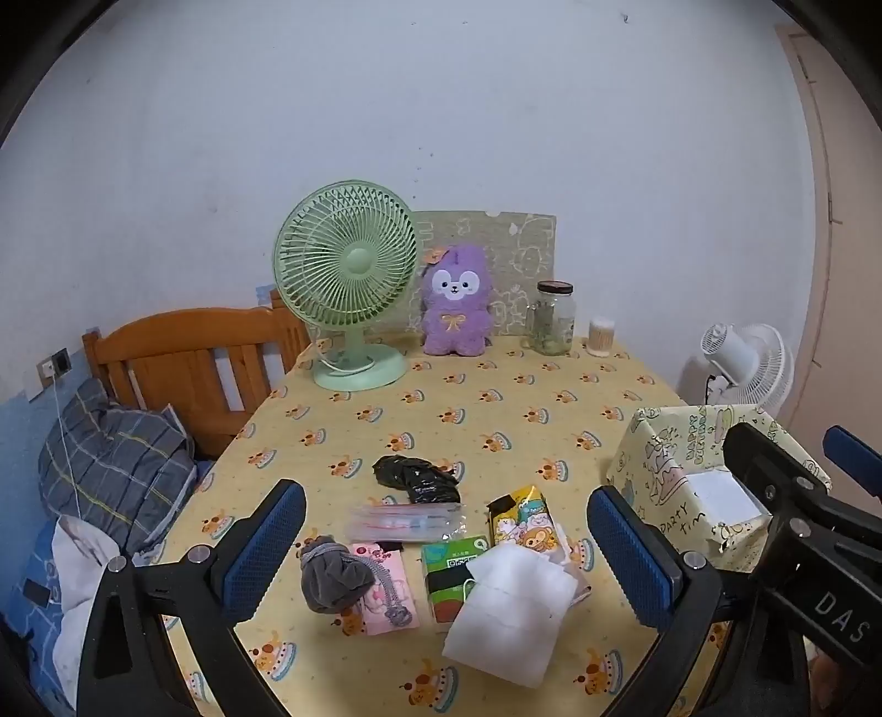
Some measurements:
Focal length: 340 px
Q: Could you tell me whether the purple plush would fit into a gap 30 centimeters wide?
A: Yep.
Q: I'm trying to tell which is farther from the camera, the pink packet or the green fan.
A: The green fan.
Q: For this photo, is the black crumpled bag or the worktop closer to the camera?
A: The black crumpled bag.
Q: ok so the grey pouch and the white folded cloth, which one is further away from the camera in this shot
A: The grey pouch.
